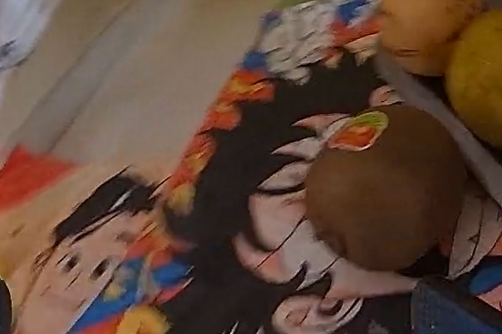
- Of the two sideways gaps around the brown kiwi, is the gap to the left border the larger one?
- yes
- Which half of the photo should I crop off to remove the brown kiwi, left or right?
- right
